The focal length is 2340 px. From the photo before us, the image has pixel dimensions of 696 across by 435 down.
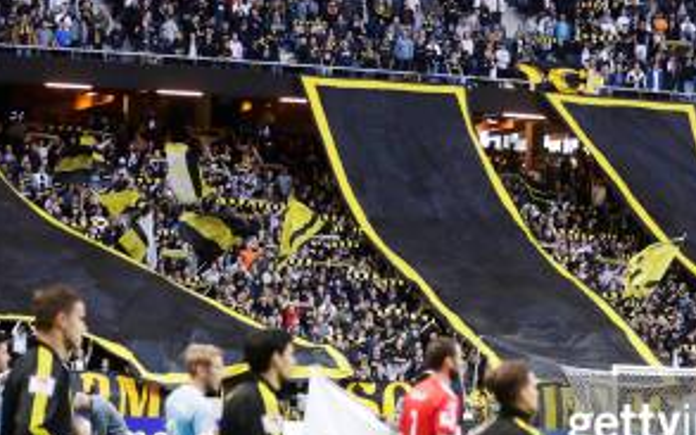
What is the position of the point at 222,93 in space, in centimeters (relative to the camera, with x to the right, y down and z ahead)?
(-313, -307, 5852)

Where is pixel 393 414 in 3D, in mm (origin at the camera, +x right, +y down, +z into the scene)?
(897, 3924, 46482)

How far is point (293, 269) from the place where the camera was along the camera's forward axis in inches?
2125

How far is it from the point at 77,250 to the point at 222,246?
5.92 meters

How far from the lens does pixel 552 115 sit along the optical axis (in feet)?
198

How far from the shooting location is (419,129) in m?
57.0

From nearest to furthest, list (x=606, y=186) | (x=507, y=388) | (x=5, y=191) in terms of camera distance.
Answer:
(x=507, y=388) → (x=5, y=191) → (x=606, y=186)

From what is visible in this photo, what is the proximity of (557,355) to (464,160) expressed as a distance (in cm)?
851

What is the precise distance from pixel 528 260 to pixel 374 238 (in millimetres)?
3602

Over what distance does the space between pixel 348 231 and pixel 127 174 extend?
215 inches

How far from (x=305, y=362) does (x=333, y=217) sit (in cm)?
923

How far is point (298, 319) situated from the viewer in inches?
2031

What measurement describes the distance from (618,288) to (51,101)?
1656cm

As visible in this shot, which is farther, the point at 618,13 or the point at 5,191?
the point at 618,13

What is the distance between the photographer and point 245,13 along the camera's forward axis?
6007 cm

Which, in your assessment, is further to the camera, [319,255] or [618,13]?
[618,13]

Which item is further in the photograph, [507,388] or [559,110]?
[559,110]

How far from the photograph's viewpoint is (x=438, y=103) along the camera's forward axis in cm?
5812

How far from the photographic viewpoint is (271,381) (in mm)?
13781

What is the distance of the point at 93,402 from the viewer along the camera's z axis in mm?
28359

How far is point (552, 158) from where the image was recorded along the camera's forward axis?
210 ft

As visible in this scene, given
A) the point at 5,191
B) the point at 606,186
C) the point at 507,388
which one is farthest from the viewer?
the point at 606,186

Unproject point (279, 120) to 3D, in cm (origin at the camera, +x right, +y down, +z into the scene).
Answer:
(-185, -262, 6322)
